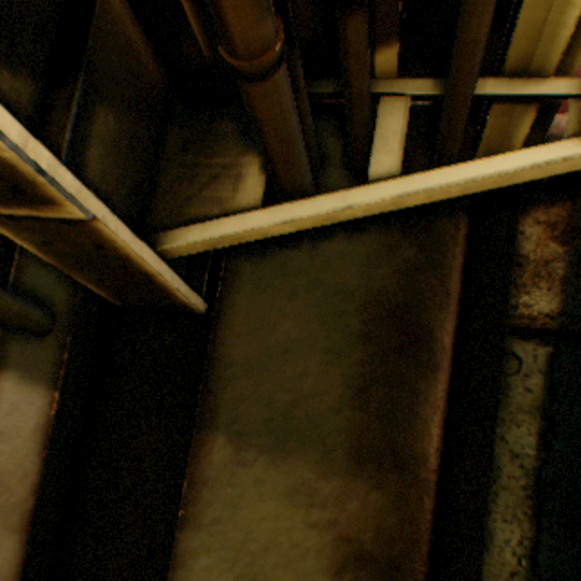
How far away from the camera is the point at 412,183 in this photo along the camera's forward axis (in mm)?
2953

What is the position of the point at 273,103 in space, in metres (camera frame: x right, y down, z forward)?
(-0.08, -0.70, 2.35)

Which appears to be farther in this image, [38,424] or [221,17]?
[38,424]

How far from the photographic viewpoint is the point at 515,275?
4092mm

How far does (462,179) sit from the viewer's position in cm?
292

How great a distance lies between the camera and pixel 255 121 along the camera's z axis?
8.13ft

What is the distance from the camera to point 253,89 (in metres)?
2.26

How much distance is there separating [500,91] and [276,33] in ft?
4.55

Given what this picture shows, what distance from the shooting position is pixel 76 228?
8.39 ft

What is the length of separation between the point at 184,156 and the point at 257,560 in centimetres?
224

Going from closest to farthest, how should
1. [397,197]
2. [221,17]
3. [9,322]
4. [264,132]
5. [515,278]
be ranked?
1. [221,17]
2. [264,132]
3. [397,197]
4. [9,322]
5. [515,278]

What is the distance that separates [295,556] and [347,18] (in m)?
2.52

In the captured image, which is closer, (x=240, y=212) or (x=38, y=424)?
(x=240, y=212)

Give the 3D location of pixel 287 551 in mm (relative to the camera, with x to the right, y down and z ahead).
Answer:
(-20, 1425, 2981)

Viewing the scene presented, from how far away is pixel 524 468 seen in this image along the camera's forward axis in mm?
3759

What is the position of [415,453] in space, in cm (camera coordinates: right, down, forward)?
(67, 91, 313)

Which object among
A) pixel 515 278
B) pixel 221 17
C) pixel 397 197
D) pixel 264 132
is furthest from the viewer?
pixel 515 278

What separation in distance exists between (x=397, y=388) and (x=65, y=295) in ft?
7.05

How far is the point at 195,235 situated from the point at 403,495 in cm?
177

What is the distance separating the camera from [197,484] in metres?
3.16

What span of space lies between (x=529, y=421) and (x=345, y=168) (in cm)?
201

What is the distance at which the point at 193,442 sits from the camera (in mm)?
3234
